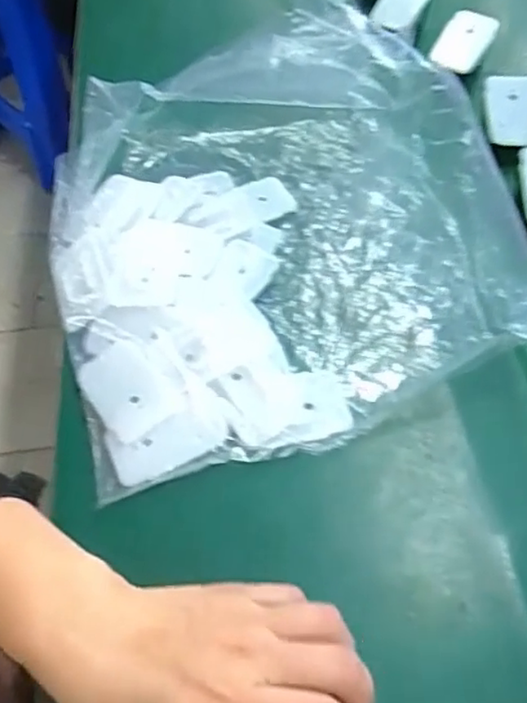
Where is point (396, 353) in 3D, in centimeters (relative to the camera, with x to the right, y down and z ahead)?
(8.7, 0.2, 41.6)

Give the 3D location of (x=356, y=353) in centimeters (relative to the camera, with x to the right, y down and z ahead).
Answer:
(6.1, 0.1, 42.0)

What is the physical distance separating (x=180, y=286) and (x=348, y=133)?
214mm

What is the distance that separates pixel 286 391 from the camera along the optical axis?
0.40 metres

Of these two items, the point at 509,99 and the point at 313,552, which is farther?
the point at 509,99

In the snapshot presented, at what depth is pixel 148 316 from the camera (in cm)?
42.1

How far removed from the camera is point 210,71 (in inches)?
18.81

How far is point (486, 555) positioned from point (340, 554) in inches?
3.06

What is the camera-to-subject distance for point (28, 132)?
4.860 ft

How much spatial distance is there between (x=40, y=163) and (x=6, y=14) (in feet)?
1.02

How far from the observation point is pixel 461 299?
432 millimetres

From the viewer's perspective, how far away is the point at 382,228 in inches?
18.80

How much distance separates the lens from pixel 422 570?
1.112 feet

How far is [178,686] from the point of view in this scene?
0.26 m

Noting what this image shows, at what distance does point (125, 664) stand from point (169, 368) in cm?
18.3

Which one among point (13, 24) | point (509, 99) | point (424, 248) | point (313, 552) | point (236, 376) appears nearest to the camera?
point (313, 552)

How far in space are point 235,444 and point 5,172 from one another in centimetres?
139.6

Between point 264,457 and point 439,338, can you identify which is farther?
point 439,338

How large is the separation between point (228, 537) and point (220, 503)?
0.02 m

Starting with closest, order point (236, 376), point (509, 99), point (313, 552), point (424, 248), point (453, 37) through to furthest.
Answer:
point (313, 552), point (236, 376), point (424, 248), point (509, 99), point (453, 37)

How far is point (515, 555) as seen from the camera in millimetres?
342

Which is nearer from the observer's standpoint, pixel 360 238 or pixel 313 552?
pixel 313 552

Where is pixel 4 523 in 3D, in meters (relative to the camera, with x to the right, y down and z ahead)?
(-0.121, 0.081, 0.300)
